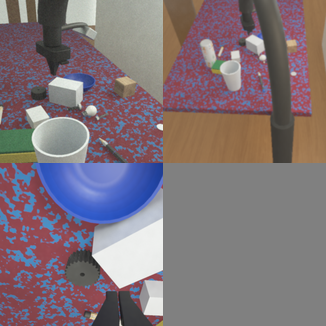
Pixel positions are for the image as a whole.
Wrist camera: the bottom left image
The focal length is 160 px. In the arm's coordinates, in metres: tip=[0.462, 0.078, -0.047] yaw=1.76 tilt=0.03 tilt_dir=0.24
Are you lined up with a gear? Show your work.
Gear: pixel (81, 265)
Spot straight below the gripper: (115, 274)
Gap right in the image ≈ -0.037 m
Gap up in the image ≈ -0.017 m (as if seen from straight overhead; perspective puts the point's pixel above the landing spot)
Image right, in the arm's axes = (cos(yaw), sin(yaw)) = (cos(1.76), sin(1.76)) = (-0.188, 0.982)
Image up, in the arm's axes = (-sin(yaw), cos(yaw)) = (-0.982, -0.188)
Move = gap right × image right + gap up × image up = -0.037 × (-0.188, 0.982) + (-0.017) × (-0.982, -0.188) = (0.024, -0.033) m
Target = tip + move = (0.462, 0.078) + (0.024, -0.033) = (0.486, 0.045) m
Length of the move = √(0.024² + (-0.033)²) = 0.041 m
Lined up (within 0.02 m)? 0.041 ≥ 0.02, so no
